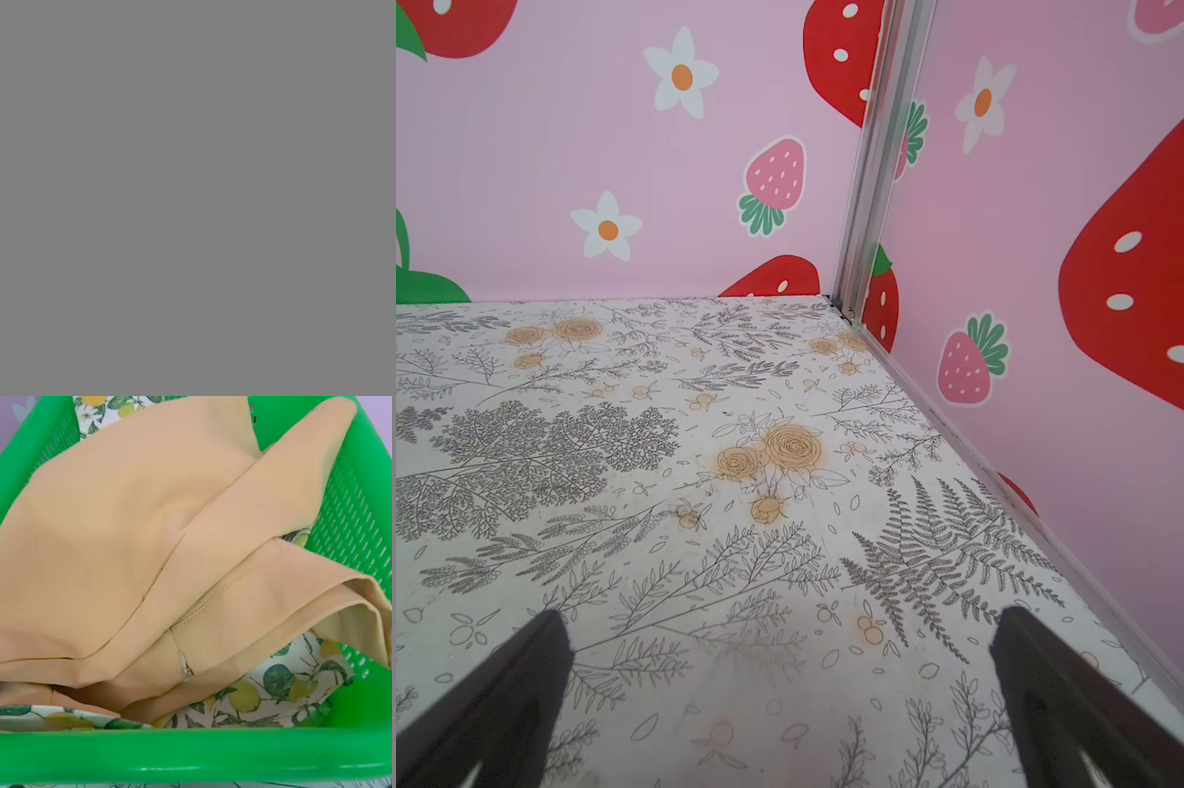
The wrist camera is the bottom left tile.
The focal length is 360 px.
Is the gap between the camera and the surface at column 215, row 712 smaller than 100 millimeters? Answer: no
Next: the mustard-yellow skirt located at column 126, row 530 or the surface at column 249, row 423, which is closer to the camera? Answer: I'd say the mustard-yellow skirt located at column 126, row 530.
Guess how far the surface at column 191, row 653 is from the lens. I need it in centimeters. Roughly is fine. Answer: About 21 centimeters.
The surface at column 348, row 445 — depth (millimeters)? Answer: That's 238 millimeters.
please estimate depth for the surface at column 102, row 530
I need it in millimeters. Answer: I'd say 228 millimeters.
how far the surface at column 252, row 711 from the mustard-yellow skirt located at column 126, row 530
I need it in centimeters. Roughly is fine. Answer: That's roughly 13 centimeters.
